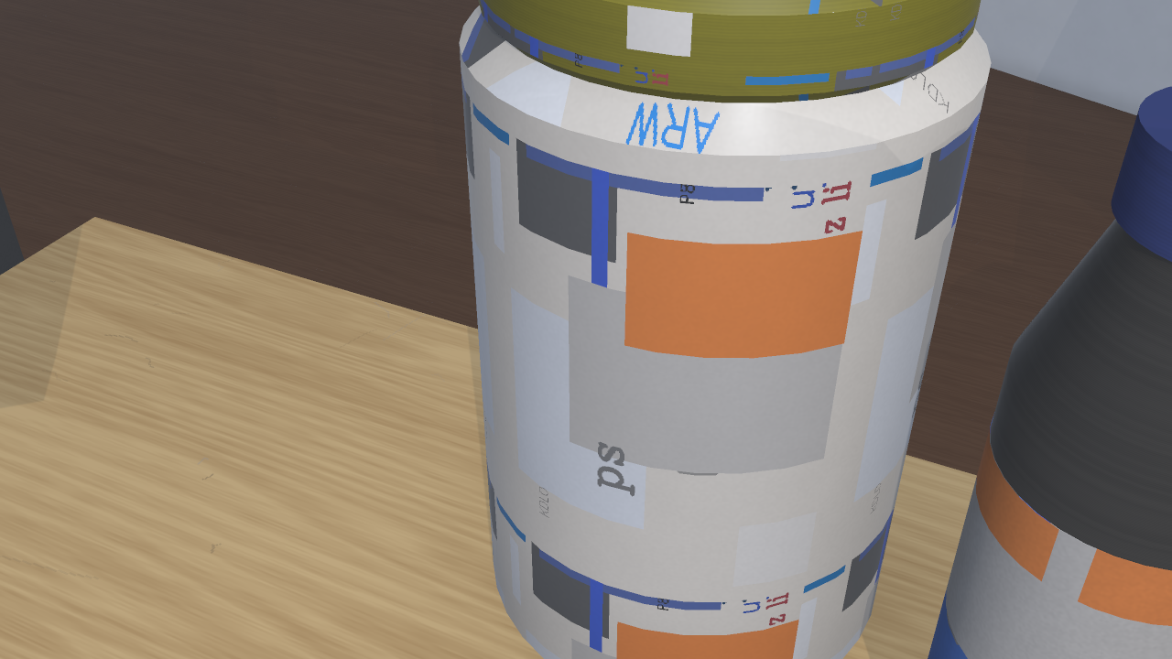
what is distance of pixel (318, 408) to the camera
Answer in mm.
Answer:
309 mm
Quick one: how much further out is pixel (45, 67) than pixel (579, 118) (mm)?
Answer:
2413 mm
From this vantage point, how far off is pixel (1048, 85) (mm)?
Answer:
2496 mm
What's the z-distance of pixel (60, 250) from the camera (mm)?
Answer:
373 mm
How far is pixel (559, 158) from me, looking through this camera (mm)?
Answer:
165 mm
